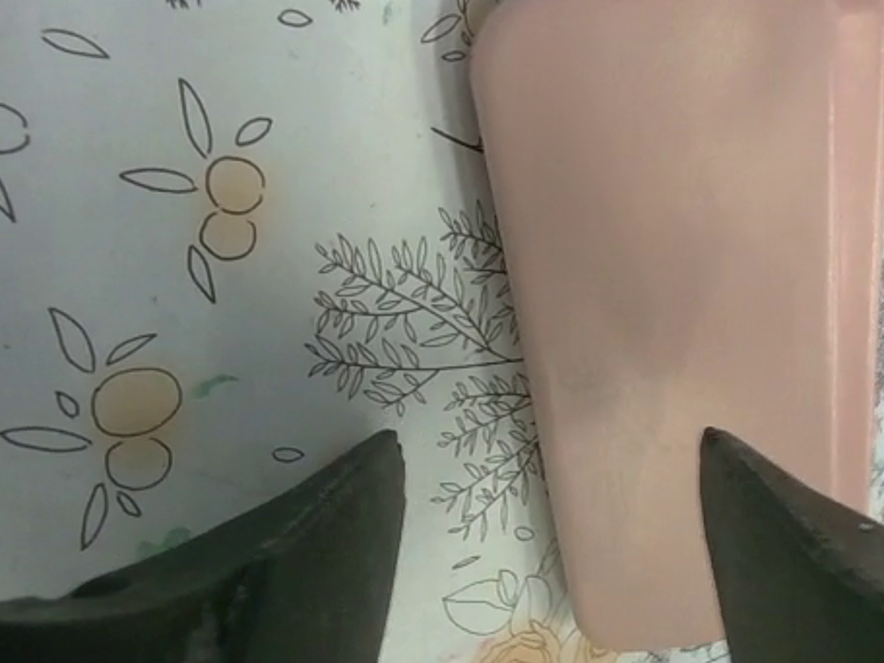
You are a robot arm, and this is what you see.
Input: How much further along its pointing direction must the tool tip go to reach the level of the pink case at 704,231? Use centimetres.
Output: 3.3 centimetres in the pointing direction.
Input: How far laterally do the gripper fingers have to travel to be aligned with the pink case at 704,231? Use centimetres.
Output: From here, 3.1 centimetres right.
